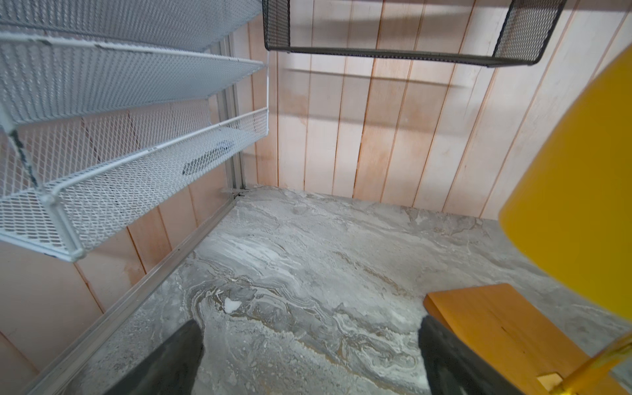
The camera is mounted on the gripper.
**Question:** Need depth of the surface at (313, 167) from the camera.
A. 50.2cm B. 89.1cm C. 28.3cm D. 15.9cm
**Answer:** A

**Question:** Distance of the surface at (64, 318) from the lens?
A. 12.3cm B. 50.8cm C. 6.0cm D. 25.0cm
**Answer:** D

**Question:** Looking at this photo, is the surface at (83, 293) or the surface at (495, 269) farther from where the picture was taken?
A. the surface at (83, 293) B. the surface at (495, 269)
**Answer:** B

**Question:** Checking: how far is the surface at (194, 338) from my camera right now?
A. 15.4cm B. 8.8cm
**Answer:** B

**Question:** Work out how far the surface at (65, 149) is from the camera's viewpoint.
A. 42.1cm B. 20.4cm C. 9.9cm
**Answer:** B

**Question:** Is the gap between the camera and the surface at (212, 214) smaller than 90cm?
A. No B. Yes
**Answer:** B

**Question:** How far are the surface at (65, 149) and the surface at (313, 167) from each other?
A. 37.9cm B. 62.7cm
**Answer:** A

